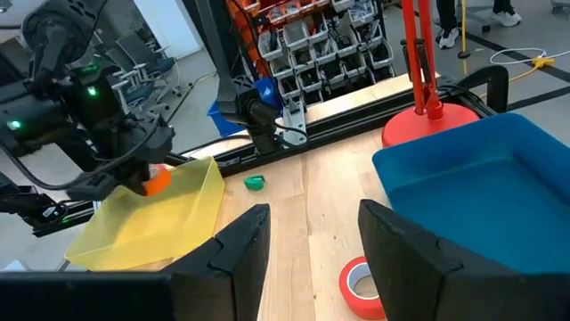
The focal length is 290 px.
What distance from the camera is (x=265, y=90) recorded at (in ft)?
7.670

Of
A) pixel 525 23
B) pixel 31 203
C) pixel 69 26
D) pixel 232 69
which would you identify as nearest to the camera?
pixel 69 26

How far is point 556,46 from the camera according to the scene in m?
2.041

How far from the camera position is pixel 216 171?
555 mm

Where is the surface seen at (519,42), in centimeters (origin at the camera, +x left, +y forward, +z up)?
(-185.0, 226.4, 94.0)

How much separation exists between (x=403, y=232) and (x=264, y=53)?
7.683 ft

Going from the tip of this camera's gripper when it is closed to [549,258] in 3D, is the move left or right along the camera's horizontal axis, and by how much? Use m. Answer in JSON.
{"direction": "right", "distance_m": 0.248}

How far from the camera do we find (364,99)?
2.193 feet

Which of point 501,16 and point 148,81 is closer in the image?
point 501,16

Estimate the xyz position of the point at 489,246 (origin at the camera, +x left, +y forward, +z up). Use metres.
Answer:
(-0.221, 0.311, -0.093)

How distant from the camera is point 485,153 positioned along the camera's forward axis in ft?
1.293

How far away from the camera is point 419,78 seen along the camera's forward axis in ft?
1.335

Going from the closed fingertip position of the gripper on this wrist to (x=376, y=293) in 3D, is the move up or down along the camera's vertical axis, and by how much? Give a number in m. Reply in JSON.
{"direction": "down", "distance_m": 0.127}

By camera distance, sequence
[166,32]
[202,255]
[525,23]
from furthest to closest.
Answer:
1. [166,32]
2. [525,23]
3. [202,255]

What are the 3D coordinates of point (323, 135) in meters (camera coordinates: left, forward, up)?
(-0.075, 0.577, 0.051)

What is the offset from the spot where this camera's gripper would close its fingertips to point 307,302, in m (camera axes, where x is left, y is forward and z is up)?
(-0.015, 0.228, -0.147)

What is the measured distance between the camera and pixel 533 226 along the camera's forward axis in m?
0.310

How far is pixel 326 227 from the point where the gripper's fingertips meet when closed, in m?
0.319

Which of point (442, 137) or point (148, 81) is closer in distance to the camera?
point (442, 137)

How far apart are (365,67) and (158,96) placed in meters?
3.677

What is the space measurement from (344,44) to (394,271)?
2.358 metres

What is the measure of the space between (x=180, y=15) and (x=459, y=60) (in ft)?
14.901

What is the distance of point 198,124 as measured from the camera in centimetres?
335.1

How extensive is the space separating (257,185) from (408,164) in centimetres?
26.4

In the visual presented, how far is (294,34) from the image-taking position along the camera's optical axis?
6.999 feet

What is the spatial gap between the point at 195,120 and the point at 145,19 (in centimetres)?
276.4

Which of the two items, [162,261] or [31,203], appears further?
[31,203]
